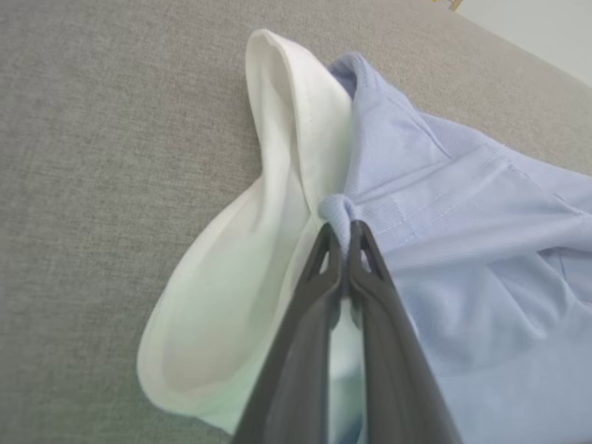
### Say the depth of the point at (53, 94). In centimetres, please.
14.9cm

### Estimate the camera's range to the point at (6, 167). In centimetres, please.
13.3cm

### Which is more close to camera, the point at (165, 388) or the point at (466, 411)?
the point at (165, 388)

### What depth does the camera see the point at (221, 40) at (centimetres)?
19.0cm

